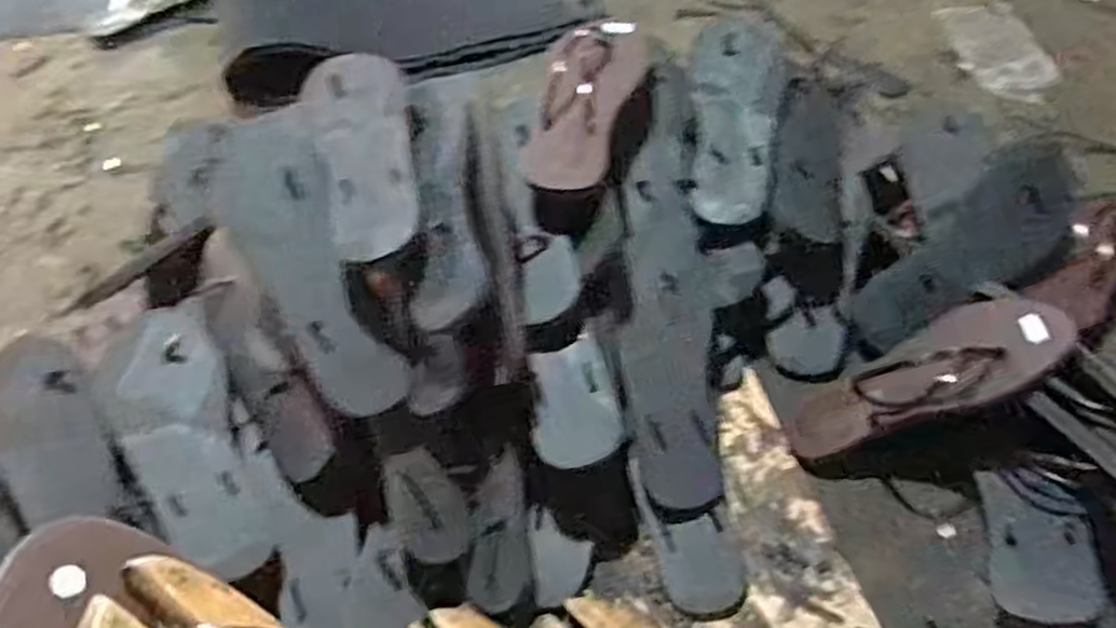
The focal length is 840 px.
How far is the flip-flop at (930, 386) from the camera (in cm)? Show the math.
Edges: (788, 426), (1073, 319)
True span ≈ 26.2 cm
Apparent span = √((1073 − 788)² + (426 − 319)²) = 304 px
Distance from the camera = focal length × true span / apparent span = 840 × 26.2 / 304 = 72.4 cm
